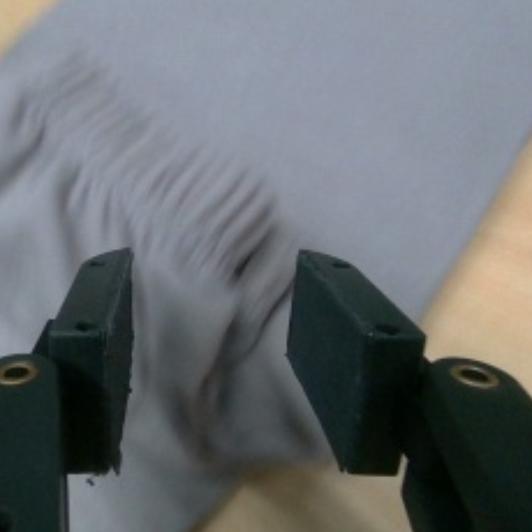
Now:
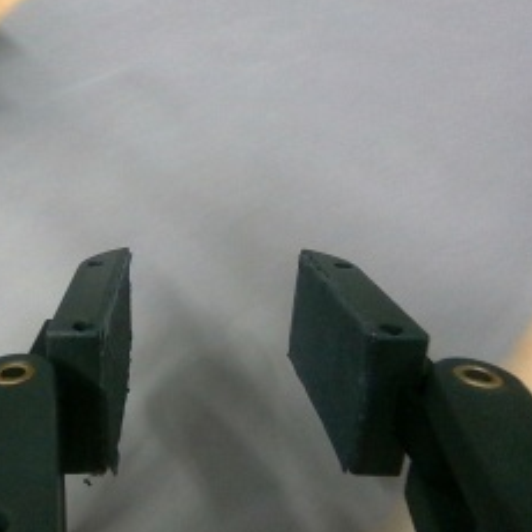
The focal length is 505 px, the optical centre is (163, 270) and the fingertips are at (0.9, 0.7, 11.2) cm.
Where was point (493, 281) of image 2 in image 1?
[419, 252]
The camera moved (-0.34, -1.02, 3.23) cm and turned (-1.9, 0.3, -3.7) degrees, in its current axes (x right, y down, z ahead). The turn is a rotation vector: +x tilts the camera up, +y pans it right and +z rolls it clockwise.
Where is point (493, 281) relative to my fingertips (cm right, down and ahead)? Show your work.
Same point in image 1: (419, 252)
Lens distortion: small
Without the rotation = (419, 252) rotated by (1.9, -0.3, 3.7) degrees = (417, 252)
Shift in x = 417 - 493 = -76 px
Pixels from centre = 417 - 163 = 254 px
Depth = (focal length * move right - pixels from centre * move ahead) / shift = (505 * (-0.34) - 254 * 3.23) / (-76) = (-171.7 - 820.42) / (-76) = -992.12 / (-76) = 13.1 cm
Right of the camera = (x - centre x) * depth / focal length = (493 - 163) * 13.1 / 505 = 8.6 cm
Down from the camera = (y - centre y) * depth / focal length = (281 - 270) * 13.1 / 505 = 0.3 cm
From the fingertips = (right, down, depth) - fingertips = (8.6, 0.3, 13.1) - (0.9, 0.7, 11.2) = (7.7, -0.4, 1.9) cm
If I closed now, would that point be between the fingertips? no
